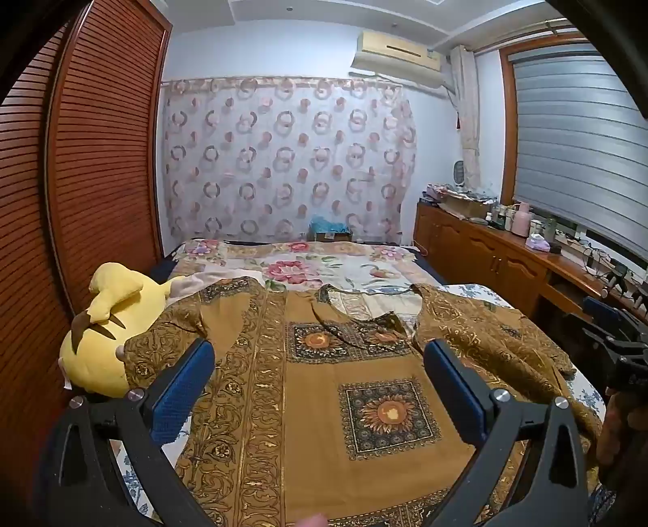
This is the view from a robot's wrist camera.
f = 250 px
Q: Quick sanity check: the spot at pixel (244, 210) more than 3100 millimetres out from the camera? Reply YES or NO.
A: NO.
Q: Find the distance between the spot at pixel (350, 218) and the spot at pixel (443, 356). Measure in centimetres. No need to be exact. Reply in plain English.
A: The 3D distance between the spot at pixel (350, 218) and the spot at pixel (443, 356) comes to 215 centimetres.
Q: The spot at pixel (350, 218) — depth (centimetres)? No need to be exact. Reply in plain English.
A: From the viewpoint of this photo, the spot at pixel (350, 218) is 217 centimetres away.
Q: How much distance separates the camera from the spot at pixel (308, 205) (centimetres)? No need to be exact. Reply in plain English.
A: The spot at pixel (308, 205) has a depth from the camera of 209 centimetres.
